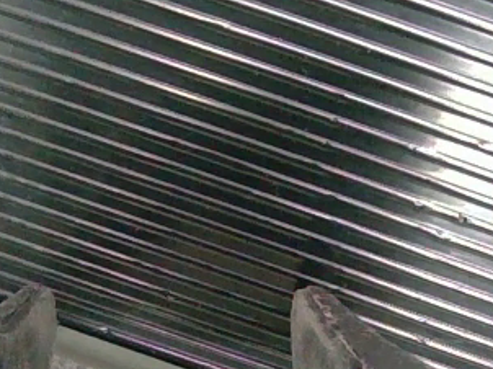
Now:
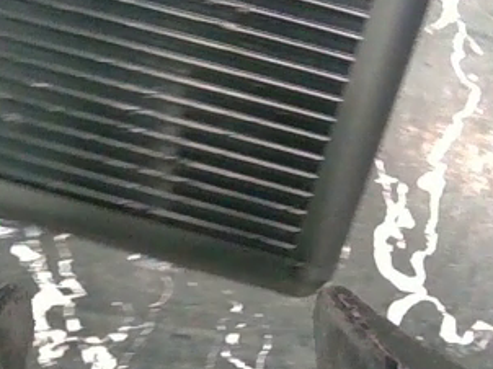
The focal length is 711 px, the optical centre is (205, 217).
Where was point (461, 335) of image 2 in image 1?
out of view
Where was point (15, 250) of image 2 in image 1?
hidden
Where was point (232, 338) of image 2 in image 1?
out of view
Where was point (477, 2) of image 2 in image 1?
out of view
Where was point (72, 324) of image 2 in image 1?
out of view
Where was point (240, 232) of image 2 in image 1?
out of view
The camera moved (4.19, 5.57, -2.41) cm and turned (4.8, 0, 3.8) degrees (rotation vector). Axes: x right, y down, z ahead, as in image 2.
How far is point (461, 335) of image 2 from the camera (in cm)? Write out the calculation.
Match in image 1: out of view, so can't triangulate
Estimated depth ≈ 25.7 cm
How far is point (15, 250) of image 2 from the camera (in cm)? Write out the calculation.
Match in image 1: hidden, so can't triangulate
Estimated depth ≈ 26.7 cm
